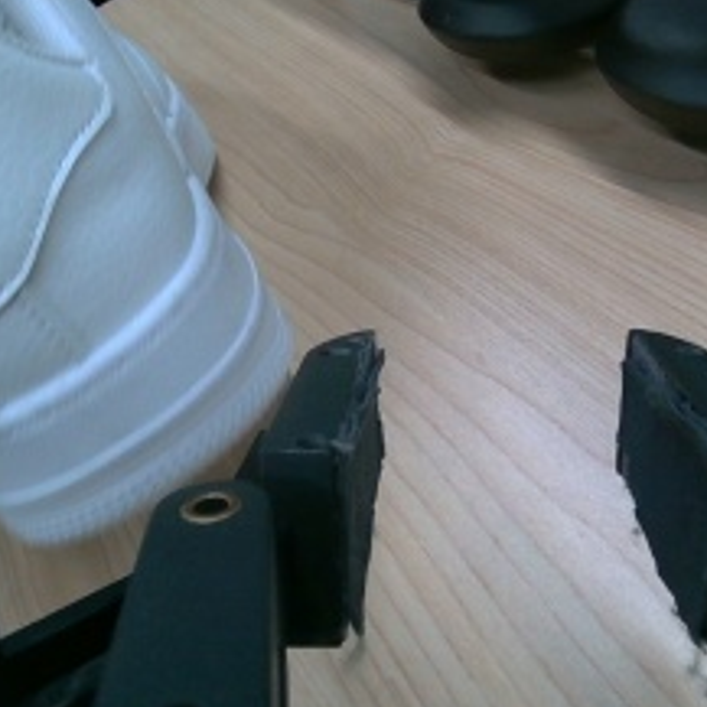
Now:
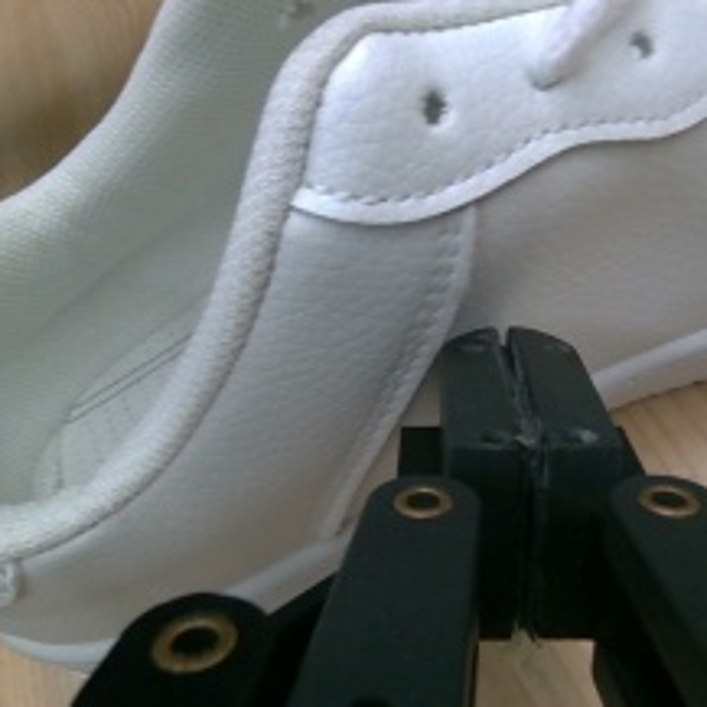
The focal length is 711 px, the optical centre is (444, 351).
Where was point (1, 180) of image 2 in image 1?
out of view
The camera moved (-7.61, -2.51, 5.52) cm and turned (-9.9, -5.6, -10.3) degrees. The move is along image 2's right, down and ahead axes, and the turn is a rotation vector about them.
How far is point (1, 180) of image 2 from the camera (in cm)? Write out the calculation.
In image 1: out of view, so can't triangulate
Depth by eye ≈ 26.9 cm
